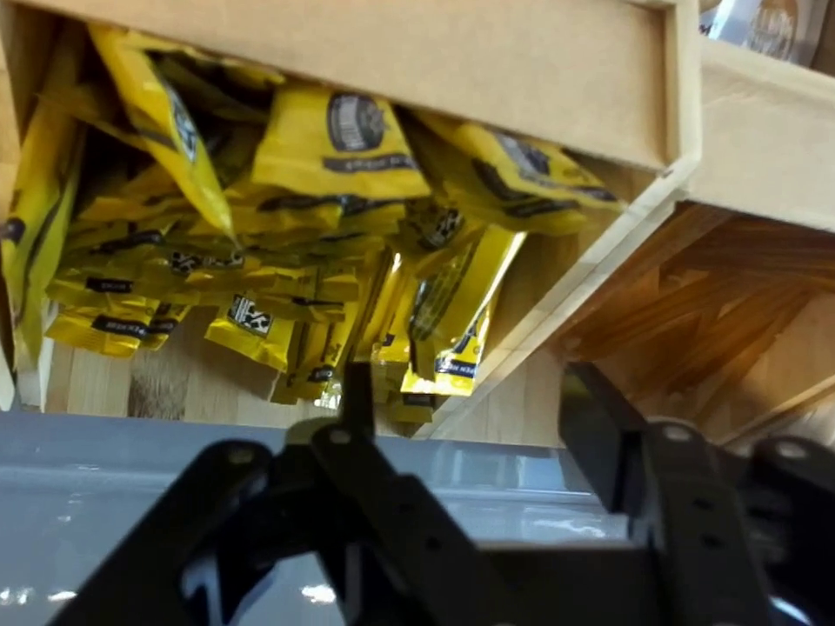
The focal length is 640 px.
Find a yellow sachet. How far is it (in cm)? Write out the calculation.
Position in the image: (333, 149)
Edge pixels: (267, 129), (416, 163)
Apparent span = sqrt((416 - 267)^2 + (163 - 129)^2) = 153 px
Actual span ≈ 2.8 cm
Depth = focal length * actual span / apparent span = 640 * 2.8 / 153 = 11.7 cm
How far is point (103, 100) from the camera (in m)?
0.14
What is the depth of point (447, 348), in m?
0.19
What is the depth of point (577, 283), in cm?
20.0
